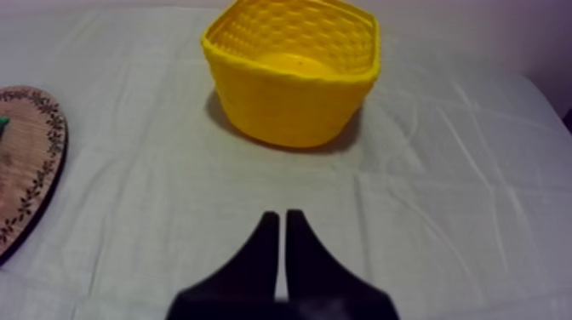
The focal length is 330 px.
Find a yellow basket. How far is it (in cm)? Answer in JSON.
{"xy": [290, 48], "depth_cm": 46.4}
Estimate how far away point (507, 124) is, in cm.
46.3
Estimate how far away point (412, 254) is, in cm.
29.0
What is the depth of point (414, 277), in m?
0.275
